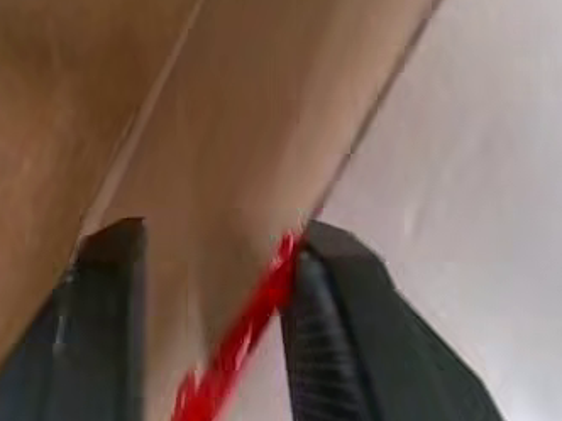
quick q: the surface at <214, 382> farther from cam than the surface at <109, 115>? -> Nope
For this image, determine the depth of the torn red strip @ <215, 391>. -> 3.5 inches
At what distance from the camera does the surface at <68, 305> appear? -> 2.7 inches
